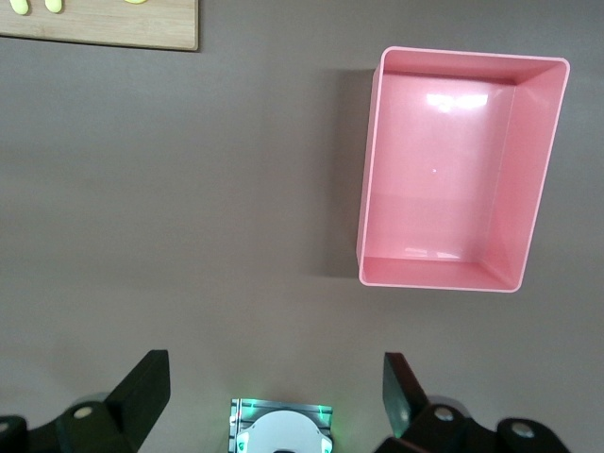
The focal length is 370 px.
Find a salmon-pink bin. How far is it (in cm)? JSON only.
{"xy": [443, 272], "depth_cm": 58.0}
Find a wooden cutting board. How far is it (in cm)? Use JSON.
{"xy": [142, 37], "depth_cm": 53.1}
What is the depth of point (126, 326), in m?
0.655
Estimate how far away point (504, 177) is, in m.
0.579
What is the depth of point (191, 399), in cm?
69.5
